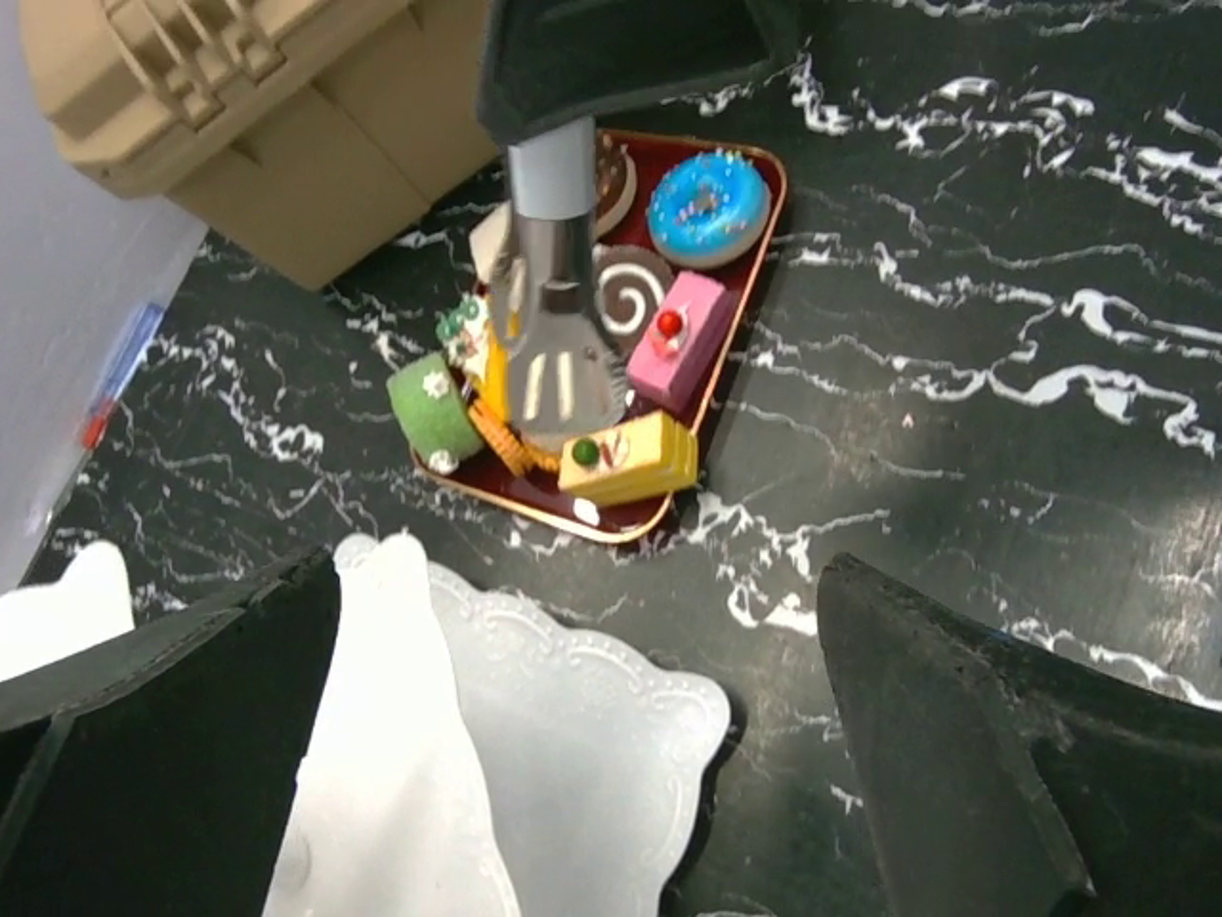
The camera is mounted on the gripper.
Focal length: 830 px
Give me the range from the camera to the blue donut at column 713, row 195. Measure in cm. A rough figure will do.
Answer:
46 cm
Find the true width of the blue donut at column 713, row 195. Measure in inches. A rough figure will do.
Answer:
3 in
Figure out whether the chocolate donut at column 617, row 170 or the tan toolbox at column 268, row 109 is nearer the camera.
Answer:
The tan toolbox
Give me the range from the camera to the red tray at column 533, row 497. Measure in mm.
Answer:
464 mm
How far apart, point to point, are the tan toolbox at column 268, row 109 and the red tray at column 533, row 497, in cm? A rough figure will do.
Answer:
24 cm
